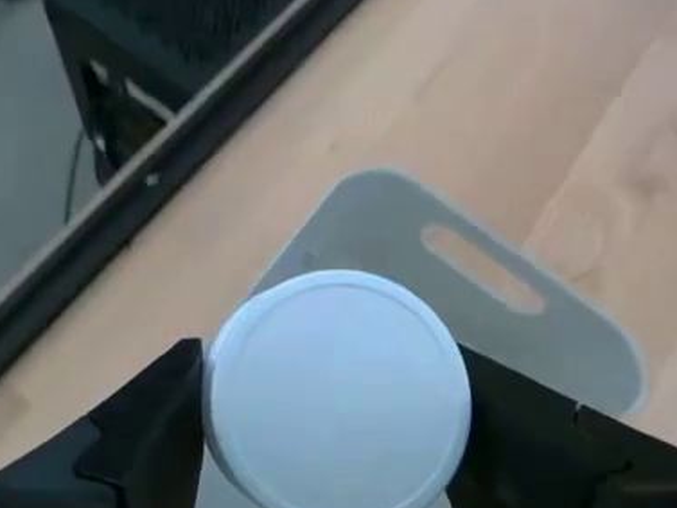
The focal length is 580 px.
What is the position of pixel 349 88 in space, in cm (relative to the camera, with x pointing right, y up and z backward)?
(0.5, 9.9, -35.2)

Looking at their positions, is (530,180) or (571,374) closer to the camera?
(571,374)

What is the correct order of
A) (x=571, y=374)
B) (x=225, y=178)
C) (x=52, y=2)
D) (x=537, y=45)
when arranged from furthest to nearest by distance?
1. (x=52, y=2)
2. (x=537, y=45)
3. (x=225, y=178)
4. (x=571, y=374)

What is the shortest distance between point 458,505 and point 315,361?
3.5 cm

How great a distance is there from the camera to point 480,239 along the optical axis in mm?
241

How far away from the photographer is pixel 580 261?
34.8 centimetres

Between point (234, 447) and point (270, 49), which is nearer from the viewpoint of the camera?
point (234, 447)

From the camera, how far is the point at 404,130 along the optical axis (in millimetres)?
351

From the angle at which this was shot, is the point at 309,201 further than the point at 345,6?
No

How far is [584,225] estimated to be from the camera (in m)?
0.357

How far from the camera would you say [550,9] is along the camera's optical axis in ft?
1.351

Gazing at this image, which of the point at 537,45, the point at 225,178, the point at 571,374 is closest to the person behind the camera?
the point at 571,374

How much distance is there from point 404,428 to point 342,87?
0.298 meters

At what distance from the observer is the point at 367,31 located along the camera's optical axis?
0.370 metres

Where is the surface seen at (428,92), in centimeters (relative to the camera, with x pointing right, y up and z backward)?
(5.3, 9.8, -36.5)

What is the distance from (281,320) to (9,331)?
21.9 cm

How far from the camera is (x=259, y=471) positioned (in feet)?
0.243

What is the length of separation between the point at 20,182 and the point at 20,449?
106.5cm

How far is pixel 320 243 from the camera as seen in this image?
0.879 feet

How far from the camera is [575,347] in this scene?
255mm

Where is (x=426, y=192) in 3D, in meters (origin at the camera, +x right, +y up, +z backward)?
(0.034, 0.025, -0.241)

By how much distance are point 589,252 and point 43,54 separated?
4.243 ft
